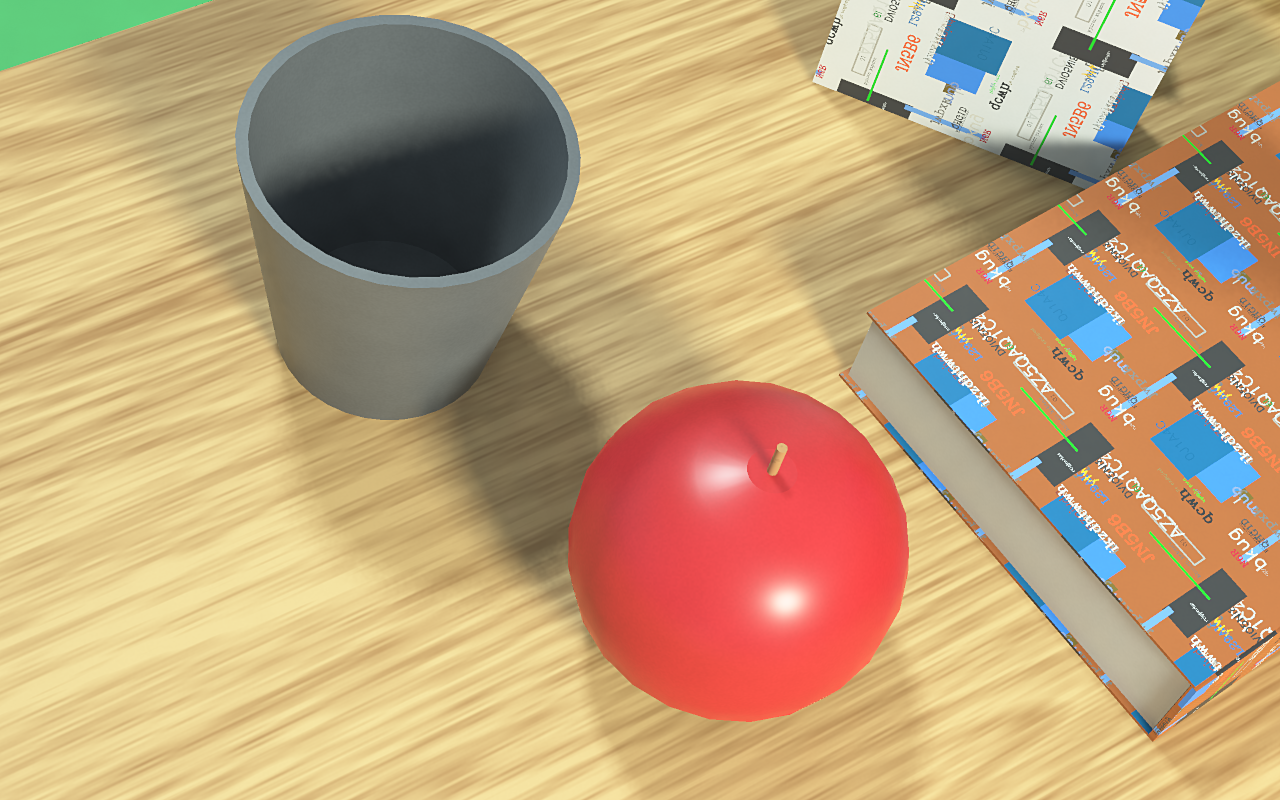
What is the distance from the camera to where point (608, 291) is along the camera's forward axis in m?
0.636

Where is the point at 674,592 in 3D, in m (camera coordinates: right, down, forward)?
(0.008, 0.043, 0.518)

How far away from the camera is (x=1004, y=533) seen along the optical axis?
606 millimetres

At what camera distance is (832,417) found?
0.544 m

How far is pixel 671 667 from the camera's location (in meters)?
0.528

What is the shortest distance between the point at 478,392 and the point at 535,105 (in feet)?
0.271

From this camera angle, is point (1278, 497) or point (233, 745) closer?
point (233, 745)

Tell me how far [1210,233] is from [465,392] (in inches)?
8.37

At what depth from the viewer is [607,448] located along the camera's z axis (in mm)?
546

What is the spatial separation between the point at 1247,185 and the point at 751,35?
6.01 inches

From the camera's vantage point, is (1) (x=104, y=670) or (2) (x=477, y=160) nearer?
(1) (x=104, y=670)

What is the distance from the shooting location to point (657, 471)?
0.526 m

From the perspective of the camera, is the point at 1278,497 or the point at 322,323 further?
the point at 1278,497

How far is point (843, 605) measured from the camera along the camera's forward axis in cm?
52.3

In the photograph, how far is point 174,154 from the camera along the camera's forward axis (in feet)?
2.085

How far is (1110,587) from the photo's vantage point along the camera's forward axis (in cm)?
57.5

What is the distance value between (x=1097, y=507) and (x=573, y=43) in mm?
212

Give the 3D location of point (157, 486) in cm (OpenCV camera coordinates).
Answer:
(-12.1, 2.2, 58.0)

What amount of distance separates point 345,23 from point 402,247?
0.078 m

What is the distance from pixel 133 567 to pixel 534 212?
13.3 centimetres

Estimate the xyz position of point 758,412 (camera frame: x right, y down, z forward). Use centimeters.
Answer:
(2.7, 0.3, 53.5)
